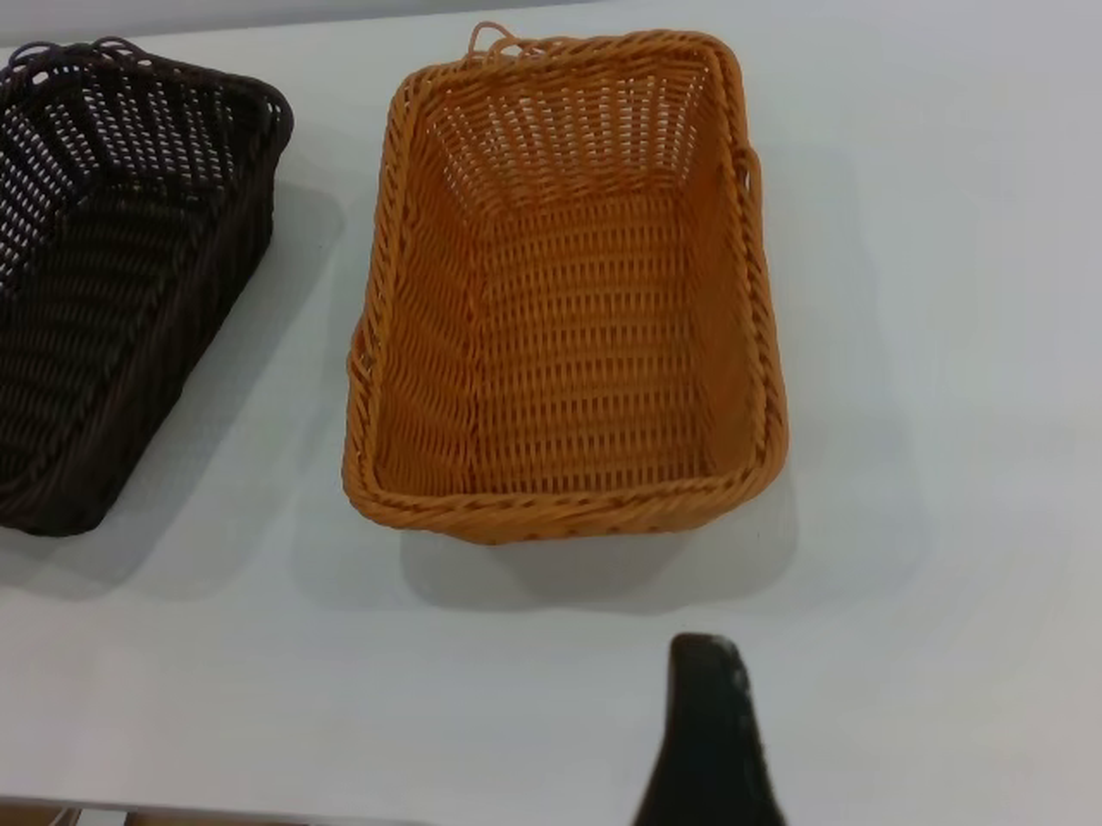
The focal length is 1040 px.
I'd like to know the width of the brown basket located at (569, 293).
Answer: I'd estimate 19.0 centimetres.
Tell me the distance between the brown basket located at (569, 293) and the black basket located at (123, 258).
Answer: Around 27.8 centimetres.
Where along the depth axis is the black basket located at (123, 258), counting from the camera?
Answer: It's about 64.1 centimetres away.
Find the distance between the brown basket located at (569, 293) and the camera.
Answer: 57.9 centimetres.
